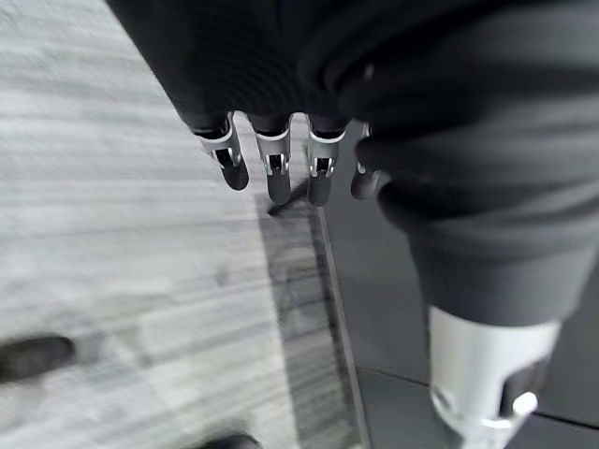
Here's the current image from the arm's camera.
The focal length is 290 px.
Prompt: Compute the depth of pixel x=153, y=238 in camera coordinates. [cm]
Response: roughly 53.8cm

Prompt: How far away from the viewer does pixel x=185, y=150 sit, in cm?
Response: roughly 59.3cm

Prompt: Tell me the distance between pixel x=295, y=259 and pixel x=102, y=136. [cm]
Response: roughly 44.2cm

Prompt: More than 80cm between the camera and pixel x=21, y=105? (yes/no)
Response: no

